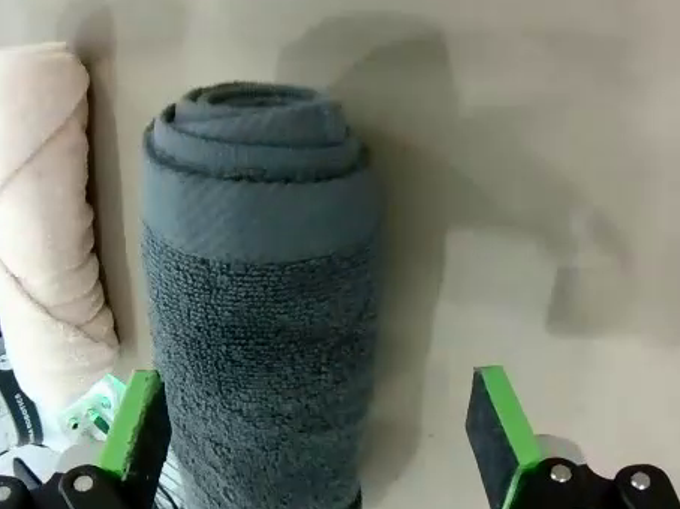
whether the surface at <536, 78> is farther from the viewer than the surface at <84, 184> No.
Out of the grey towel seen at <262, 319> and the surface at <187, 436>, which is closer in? The grey towel seen at <262, 319>.
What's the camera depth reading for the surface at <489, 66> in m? 0.159 meters.
